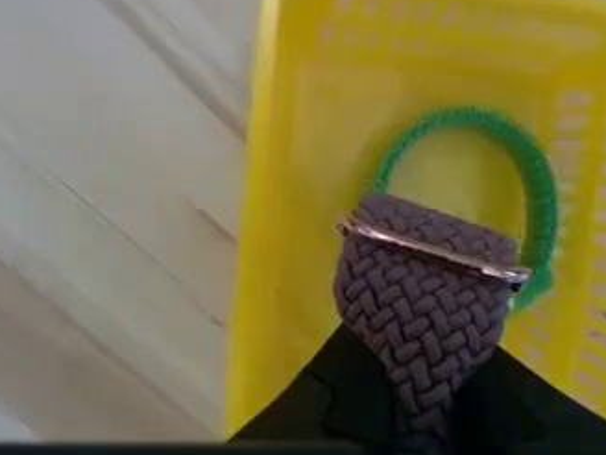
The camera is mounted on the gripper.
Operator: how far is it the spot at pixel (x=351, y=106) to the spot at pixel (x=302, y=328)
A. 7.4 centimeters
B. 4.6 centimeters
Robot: A
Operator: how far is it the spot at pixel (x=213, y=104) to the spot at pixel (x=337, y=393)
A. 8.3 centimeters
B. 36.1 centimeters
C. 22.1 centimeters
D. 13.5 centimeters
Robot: D
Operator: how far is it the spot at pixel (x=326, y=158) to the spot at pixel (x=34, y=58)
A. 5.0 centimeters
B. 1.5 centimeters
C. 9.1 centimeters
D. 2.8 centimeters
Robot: C
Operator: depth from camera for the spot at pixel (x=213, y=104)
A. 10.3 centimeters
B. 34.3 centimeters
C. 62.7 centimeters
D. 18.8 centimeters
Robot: D
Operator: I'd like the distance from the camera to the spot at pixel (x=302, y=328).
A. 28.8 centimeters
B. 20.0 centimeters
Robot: B
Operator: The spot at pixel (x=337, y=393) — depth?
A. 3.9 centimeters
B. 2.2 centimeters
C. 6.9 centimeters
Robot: C
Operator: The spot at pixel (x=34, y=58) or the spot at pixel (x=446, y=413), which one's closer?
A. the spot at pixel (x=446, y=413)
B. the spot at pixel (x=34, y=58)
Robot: A
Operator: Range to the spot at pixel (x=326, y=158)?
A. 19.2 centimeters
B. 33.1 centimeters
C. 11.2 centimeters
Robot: A
